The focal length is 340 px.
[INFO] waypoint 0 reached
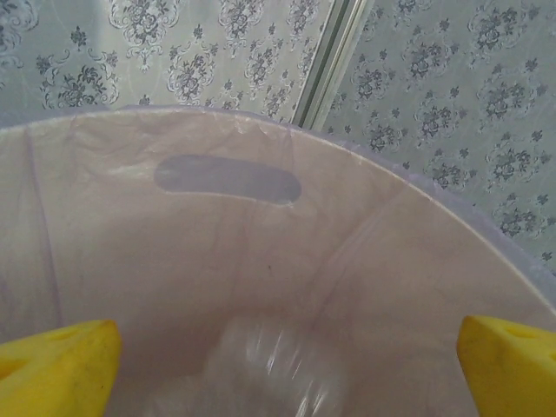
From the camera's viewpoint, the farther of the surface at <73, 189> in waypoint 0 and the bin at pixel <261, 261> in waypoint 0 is the bin at pixel <261, 261> in waypoint 0.
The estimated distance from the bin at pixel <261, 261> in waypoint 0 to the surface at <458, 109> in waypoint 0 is 14.9 inches.
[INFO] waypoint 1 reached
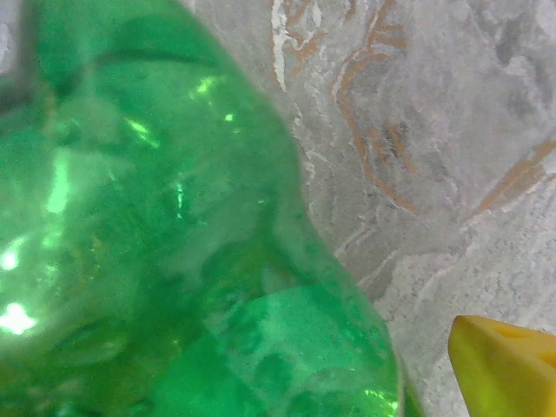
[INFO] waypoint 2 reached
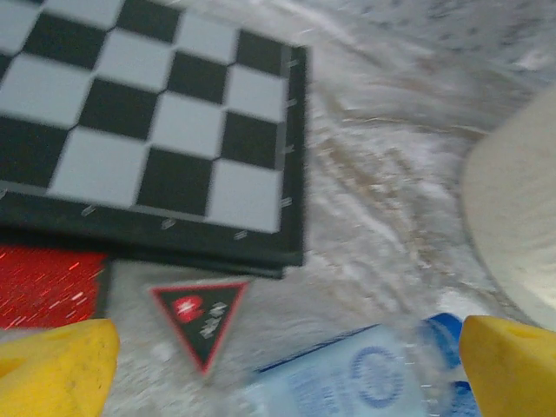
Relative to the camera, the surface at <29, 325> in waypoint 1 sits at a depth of 3.0 inches.
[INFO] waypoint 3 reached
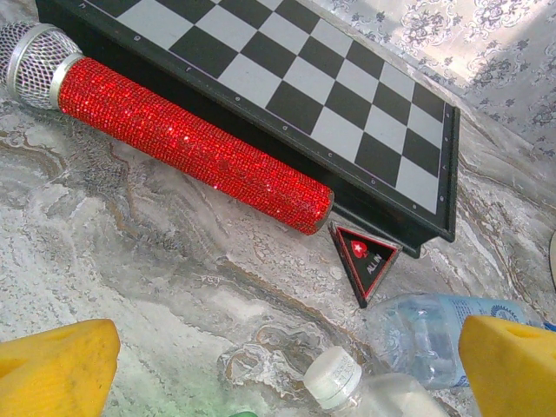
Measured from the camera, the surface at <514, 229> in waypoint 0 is 19.1 inches away.
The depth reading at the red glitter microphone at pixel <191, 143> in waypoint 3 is 8.5 inches.
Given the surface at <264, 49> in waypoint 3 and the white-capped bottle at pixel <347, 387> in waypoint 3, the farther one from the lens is the surface at <264, 49> in waypoint 3.
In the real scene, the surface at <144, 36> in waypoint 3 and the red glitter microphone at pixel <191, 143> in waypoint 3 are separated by 3.6 inches, point to point.
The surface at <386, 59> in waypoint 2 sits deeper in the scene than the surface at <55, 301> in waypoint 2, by 8.4 inches.
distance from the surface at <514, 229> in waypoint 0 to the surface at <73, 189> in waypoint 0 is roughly 21.3 inches
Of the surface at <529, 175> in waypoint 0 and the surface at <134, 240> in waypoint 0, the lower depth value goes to the surface at <134, 240> in waypoint 0.
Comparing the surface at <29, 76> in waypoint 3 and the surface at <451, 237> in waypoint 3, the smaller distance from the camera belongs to the surface at <29, 76> in waypoint 3.
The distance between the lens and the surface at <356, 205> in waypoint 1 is 4.1 inches.
